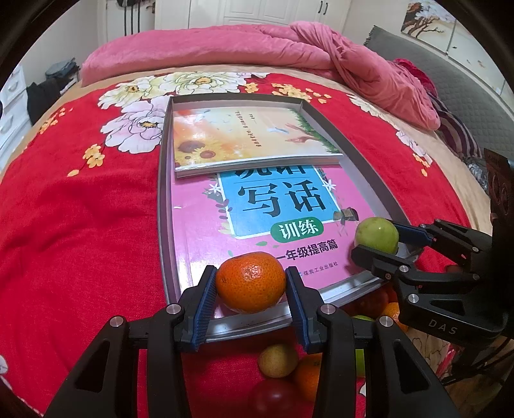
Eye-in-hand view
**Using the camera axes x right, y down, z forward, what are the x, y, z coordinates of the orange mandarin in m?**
-0.001, 0.031, 0.098

